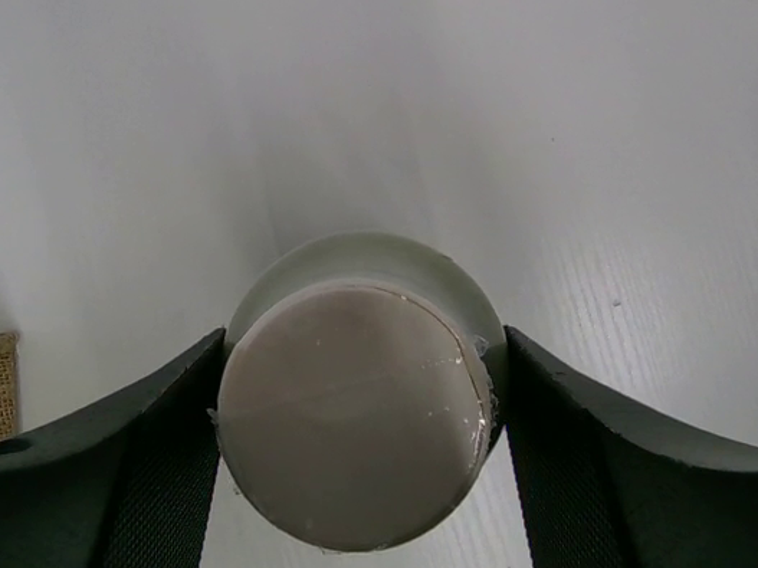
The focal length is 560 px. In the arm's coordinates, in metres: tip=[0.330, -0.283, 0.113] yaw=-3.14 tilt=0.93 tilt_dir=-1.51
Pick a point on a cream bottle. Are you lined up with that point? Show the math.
Cream bottle: at (347, 422)
Where the gripper would land if it went straight down: (366, 341)
Gap right in the image ≈ 0.001 m
Gap up in the image ≈ -0.010 m
Image right, in the arm's axes = (cos(yaw), sin(yaw)) = (cos(-3.14), sin(-3.14)) = (-1.000, -0.002)
Image up, in the arm's axes = (-sin(yaw), cos(yaw)) = (0.002, -1.000)
Move = gap right × image right + gap up × image up = 0.001 × (-1.000, -0.002) + (-0.010) × (0.002, -1.000) = (-0.001, 0.010) m
Target = tip + move = (0.330, -0.283) + (-0.001, 0.010) = (0.329, -0.273) m
Distance to move = √((-0.001)² + 0.010²) = 0.010 m
Lined up (within 0.02 m)? 0.010 < 0.02, so yes
